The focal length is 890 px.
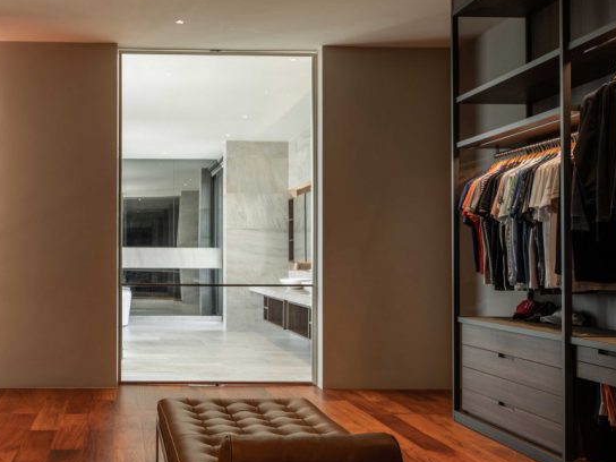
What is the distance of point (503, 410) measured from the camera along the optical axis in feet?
16.2

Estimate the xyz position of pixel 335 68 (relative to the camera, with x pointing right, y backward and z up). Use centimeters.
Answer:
(22, -701, 128)

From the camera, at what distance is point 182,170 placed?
7.18 meters

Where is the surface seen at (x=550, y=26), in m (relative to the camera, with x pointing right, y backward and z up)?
(1.49, -5.46, 1.26)

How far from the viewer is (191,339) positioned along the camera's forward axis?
23.2 feet

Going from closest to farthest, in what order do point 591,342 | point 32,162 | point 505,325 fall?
point 591,342 → point 505,325 → point 32,162

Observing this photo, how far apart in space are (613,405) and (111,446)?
2.53 m

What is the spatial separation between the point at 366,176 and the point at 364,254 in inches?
24.3

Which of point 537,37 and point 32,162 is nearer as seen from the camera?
point 537,37

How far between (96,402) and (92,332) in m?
0.83

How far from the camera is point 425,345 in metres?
7.03

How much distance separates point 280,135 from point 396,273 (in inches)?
58.1

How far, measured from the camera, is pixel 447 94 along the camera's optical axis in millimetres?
7072

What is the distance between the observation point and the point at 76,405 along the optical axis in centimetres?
601

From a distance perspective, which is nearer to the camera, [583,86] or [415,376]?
[583,86]

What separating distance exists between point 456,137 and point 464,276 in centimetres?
157

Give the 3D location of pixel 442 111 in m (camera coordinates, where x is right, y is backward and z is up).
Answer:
(1.07, -7.11, 0.96)

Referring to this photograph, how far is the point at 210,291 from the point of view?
7144 mm

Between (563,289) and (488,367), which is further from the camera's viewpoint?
(488,367)

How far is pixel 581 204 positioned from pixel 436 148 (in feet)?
10.0

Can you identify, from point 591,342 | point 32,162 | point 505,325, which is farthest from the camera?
point 32,162

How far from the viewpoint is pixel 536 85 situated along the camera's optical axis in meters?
5.21

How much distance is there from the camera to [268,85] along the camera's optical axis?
23.8ft
